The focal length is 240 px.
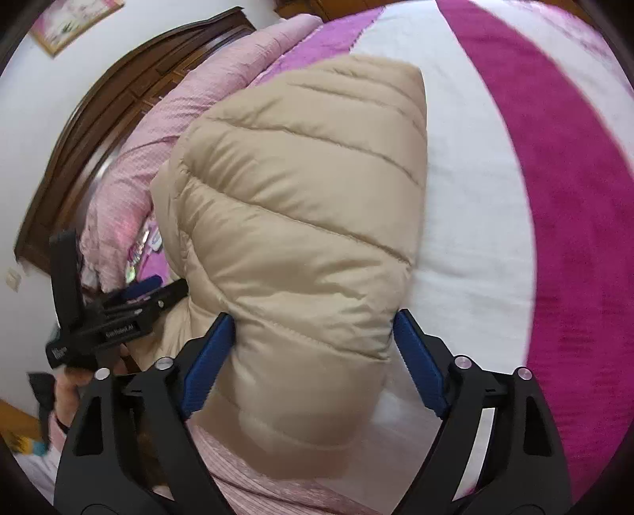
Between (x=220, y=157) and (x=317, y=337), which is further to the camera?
(x=220, y=157)

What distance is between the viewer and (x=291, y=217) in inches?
4.42

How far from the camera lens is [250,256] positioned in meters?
0.11

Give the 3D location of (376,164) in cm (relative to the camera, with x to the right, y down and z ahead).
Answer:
(3.1, -4.4, 11.2)

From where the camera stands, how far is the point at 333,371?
0.319 feet

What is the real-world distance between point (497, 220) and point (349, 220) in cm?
12.3

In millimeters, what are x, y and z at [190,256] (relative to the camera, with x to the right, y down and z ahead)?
(-79, 2, 140)

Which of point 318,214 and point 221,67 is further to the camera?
point 221,67

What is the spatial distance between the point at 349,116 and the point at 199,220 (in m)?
0.10

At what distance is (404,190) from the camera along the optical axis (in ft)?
0.38

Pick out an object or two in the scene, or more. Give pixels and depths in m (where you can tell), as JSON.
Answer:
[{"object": "dark wooden headboard", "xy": [98, 131]}, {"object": "jacket", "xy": [300, 205], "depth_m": 0.110}]

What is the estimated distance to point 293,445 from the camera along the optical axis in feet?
0.33

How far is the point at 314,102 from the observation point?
0.13 m

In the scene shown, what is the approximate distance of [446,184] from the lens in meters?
0.17

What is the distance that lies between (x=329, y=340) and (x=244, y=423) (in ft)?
0.24

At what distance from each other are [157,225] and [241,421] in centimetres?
54.9

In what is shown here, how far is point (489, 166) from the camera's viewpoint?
0.514 ft

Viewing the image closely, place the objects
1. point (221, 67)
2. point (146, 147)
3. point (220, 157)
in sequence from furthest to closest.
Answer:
point (221, 67), point (146, 147), point (220, 157)
